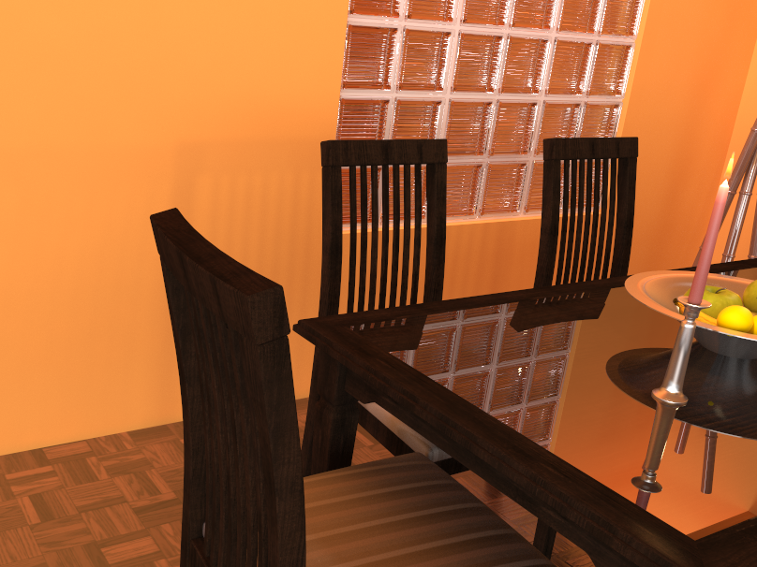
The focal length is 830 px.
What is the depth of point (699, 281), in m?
1.01
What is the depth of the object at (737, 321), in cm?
118.4
